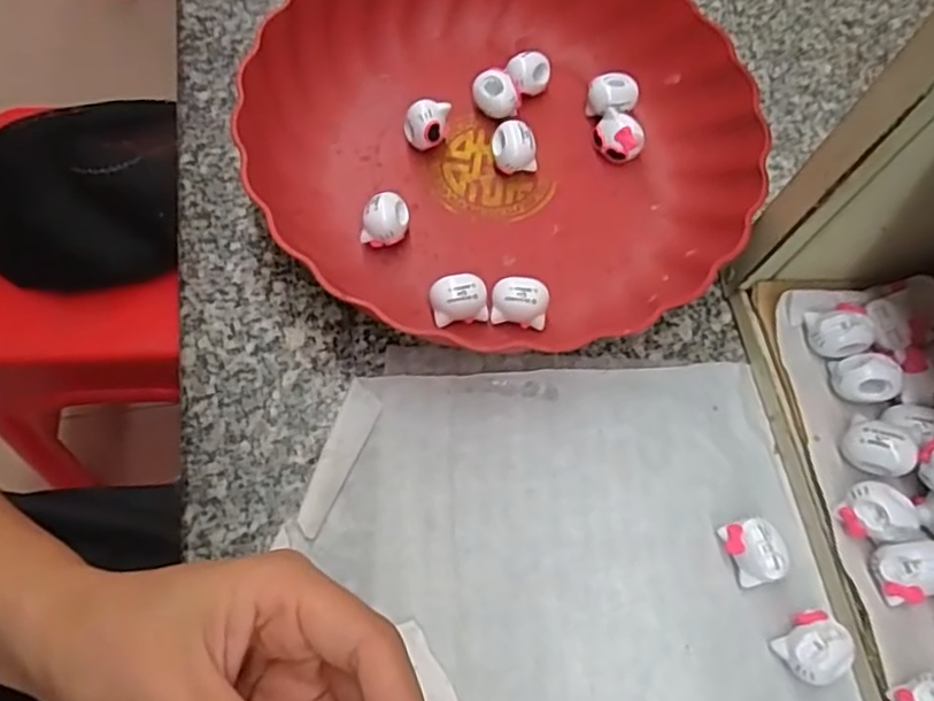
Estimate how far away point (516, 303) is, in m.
0.315
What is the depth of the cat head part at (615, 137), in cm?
36.7
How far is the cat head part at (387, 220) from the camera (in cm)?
34.2
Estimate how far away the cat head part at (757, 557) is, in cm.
28.3
